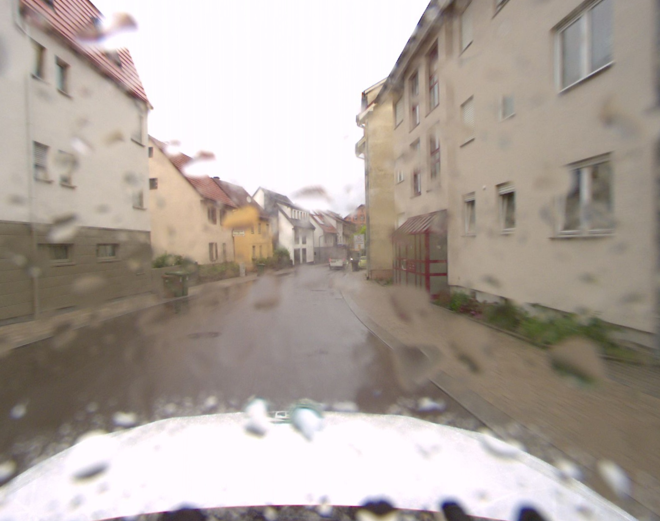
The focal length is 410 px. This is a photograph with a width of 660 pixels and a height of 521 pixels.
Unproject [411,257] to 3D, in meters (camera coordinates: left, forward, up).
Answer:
(-2.82, 15.46, 0.13)

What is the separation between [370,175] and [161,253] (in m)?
15.1

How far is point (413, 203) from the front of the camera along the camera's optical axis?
17339 millimetres

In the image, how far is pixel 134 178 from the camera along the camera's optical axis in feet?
55.7

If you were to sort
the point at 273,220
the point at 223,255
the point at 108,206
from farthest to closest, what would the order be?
the point at 273,220 > the point at 223,255 > the point at 108,206

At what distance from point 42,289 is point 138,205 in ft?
25.0

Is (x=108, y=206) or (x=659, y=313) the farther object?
(x=108, y=206)

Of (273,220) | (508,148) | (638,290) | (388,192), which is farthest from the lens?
(273,220)

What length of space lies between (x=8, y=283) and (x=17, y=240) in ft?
3.78

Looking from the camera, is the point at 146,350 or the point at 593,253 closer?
the point at 146,350

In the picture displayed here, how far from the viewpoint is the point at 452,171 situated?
44.6 feet

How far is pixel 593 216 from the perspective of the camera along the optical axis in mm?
8063

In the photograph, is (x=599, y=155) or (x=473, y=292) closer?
(x=599, y=155)

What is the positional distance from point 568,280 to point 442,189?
632cm

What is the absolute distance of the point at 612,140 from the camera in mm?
7211

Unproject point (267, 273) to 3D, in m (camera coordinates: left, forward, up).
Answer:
(6.21, 38.41, -1.23)

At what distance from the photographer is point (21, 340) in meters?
7.41

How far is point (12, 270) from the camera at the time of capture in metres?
9.67

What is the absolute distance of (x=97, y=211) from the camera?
13709 millimetres

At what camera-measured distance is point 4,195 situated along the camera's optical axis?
934cm

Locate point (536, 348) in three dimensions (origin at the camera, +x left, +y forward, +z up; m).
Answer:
(-3.03, 6.64, -1.31)

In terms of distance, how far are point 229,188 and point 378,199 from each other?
71.9 ft

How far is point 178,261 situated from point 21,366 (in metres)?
16.6
